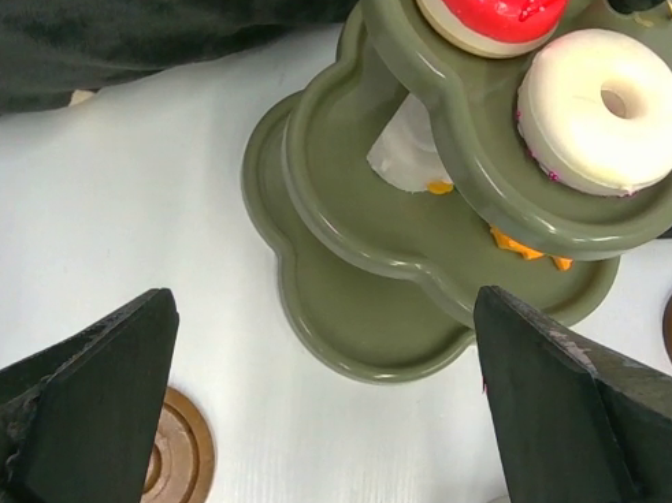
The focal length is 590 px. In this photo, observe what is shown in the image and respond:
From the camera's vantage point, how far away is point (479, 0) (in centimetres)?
22.4

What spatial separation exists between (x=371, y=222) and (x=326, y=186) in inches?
1.27

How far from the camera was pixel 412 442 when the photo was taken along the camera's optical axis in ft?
1.453

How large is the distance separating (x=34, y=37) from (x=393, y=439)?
355 mm

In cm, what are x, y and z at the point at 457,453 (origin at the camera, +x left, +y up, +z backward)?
(-9.0, -15.0, -44.7)

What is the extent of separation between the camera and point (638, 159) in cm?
22.0

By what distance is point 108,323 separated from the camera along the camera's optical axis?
116 mm

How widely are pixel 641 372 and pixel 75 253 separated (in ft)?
1.358

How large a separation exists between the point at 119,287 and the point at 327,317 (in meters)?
0.154

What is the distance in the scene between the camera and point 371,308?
1.501 feet

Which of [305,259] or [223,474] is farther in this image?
[305,259]

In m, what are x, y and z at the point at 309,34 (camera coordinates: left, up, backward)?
(0.023, 0.195, -0.522)

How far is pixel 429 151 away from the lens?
299 mm

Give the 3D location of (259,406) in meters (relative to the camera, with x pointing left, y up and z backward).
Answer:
(0.055, -0.111, -0.428)

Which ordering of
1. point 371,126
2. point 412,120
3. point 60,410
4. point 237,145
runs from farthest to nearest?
point 237,145 → point 371,126 → point 412,120 → point 60,410

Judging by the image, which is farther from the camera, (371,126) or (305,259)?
(305,259)

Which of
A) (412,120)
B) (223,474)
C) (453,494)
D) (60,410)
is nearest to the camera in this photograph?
(60,410)

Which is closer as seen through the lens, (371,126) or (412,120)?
(412,120)

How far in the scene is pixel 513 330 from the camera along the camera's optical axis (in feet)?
0.387

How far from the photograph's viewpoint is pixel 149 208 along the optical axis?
0.450 meters

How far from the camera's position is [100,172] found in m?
0.450

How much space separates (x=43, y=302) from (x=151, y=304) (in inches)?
13.16

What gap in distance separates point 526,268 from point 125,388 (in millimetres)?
283
